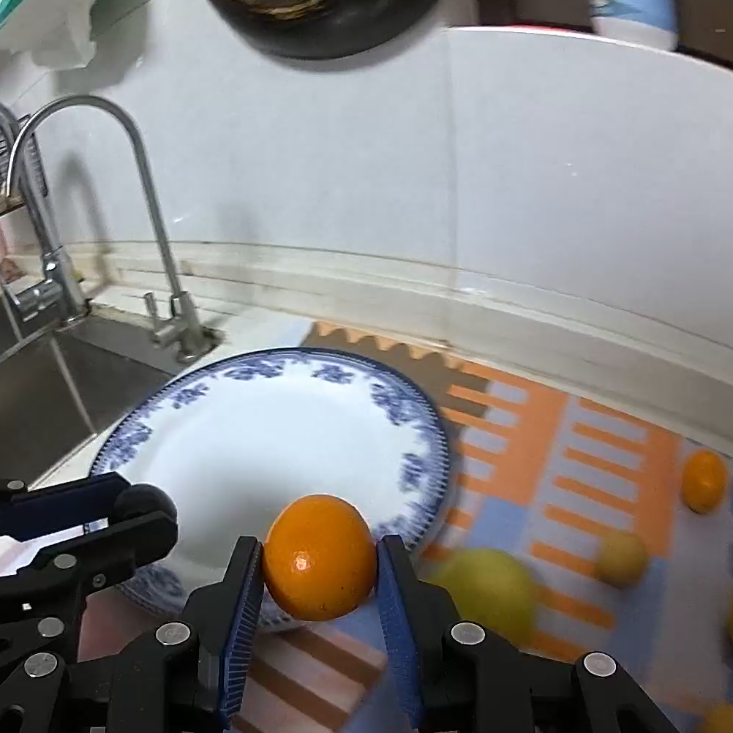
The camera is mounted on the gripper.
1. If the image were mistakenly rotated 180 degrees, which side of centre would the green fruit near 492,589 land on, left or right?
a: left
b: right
a: left
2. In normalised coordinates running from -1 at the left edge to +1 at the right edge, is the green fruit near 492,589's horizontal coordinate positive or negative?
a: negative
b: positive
b: positive
